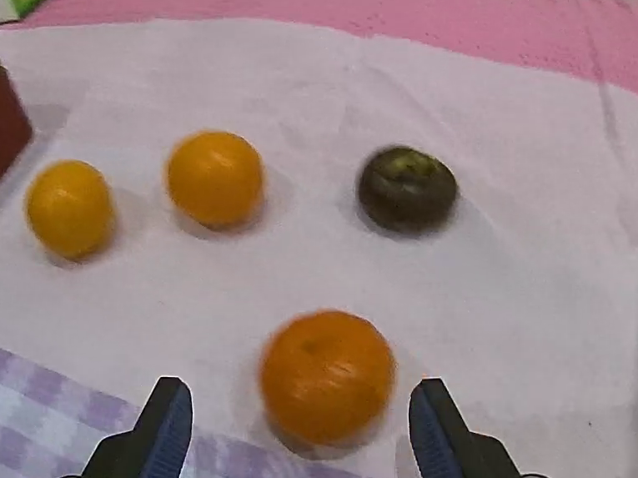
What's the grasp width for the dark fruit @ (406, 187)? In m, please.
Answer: about 0.04 m
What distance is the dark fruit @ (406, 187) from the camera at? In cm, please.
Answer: about 18 cm
